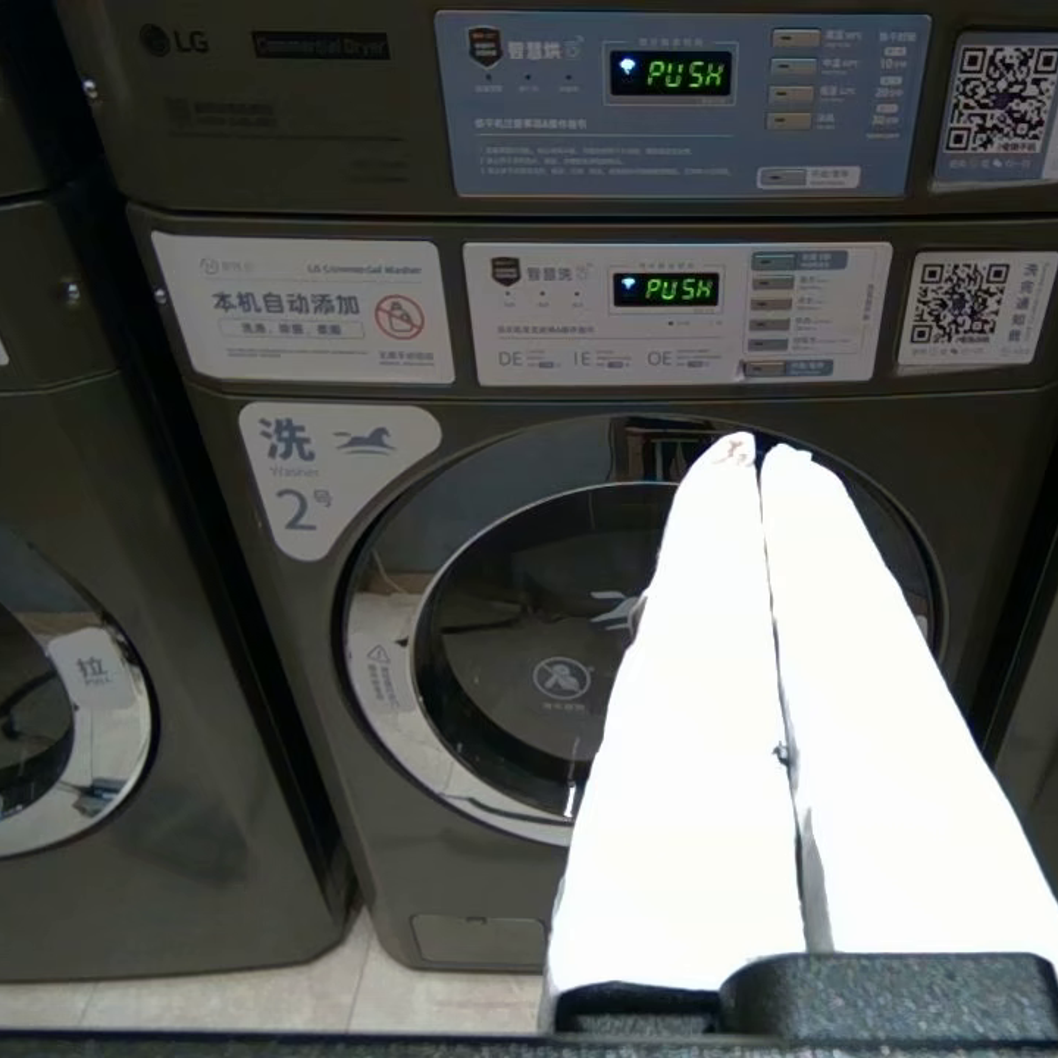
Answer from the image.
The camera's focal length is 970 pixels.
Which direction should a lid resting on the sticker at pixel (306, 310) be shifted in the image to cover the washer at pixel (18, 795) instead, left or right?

left

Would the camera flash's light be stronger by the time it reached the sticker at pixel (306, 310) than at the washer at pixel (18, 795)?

yes

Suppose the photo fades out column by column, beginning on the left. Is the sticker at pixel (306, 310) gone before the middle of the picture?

yes

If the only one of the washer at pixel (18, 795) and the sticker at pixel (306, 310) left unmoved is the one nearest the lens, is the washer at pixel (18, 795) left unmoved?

no

